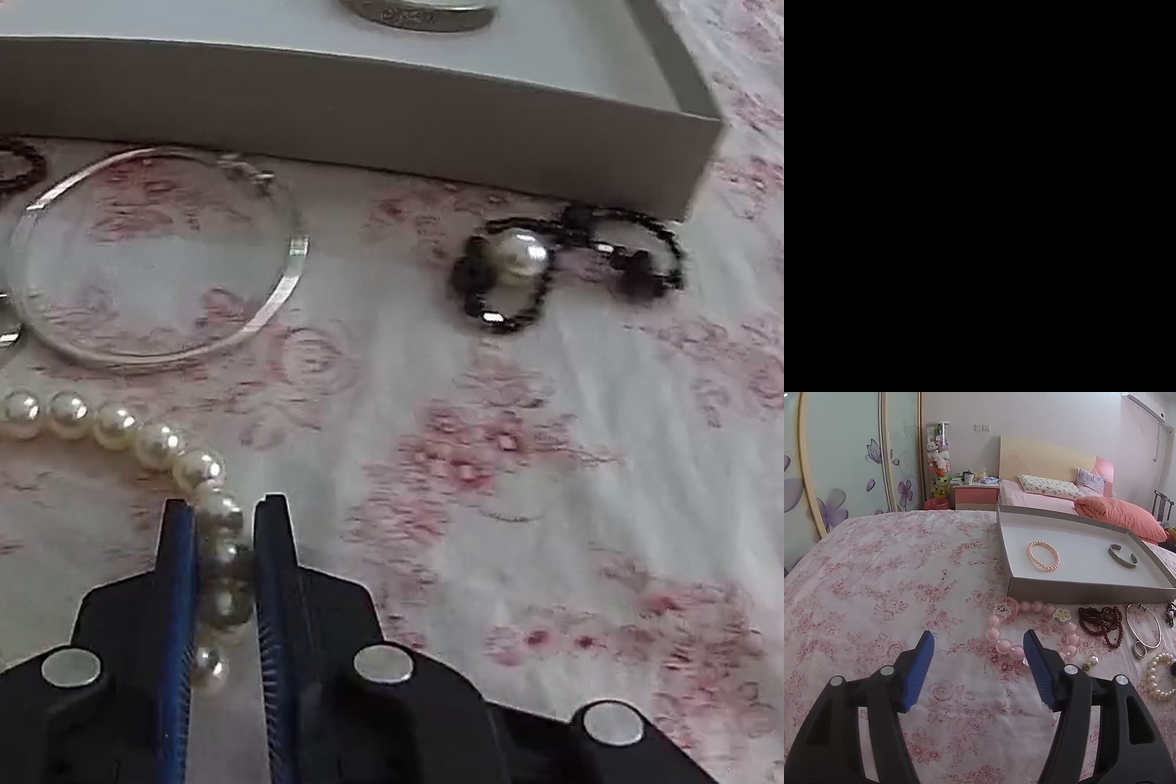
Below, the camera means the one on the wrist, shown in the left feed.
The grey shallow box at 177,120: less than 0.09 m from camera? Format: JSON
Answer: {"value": false}
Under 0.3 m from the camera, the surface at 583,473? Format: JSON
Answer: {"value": true}
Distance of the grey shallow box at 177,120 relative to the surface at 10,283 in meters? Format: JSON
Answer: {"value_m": 0.061}
